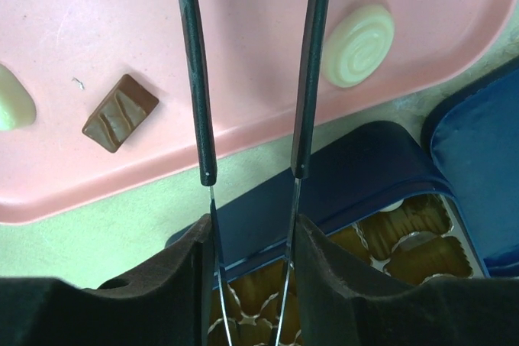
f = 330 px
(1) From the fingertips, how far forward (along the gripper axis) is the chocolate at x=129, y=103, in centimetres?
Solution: 4.5 centimetres
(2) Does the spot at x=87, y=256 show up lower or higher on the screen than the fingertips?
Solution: lower
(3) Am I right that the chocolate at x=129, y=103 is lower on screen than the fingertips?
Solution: no
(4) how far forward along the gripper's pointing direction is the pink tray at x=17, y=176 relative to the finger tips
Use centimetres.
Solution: 4.4 centimetres
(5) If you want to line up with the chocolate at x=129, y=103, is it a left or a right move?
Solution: left
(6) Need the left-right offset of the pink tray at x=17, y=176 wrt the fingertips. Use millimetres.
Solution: 141 millimetres left
